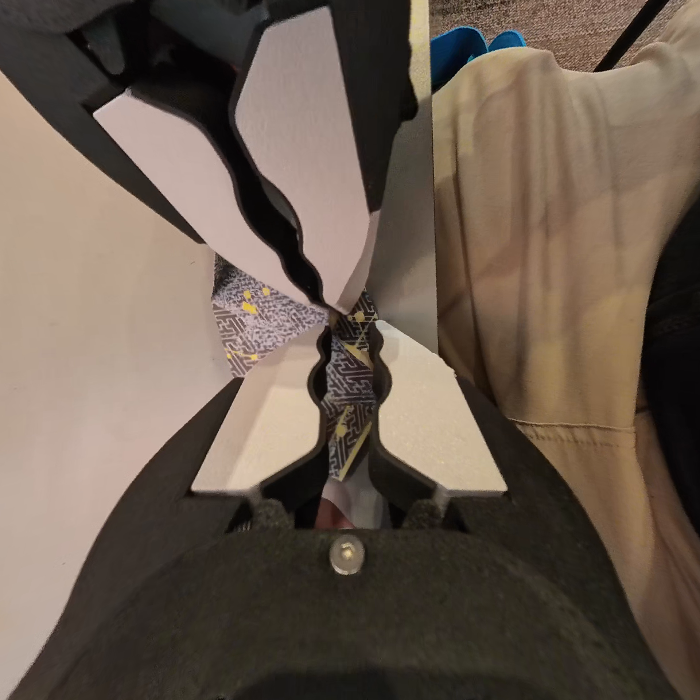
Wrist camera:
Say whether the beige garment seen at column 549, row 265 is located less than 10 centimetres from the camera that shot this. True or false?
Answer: false
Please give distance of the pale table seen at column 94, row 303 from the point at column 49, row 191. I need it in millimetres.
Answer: It comes to 73 millimetres.
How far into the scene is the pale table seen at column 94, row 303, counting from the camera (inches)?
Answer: Looks like 6.6 inches.
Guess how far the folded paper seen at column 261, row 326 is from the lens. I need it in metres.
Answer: About 0.154 metres from the camera.
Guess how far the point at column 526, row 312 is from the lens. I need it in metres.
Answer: Looks like 0.157 metres.
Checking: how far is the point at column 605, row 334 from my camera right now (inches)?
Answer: Roughly 5.4 inches from the viewpoint.
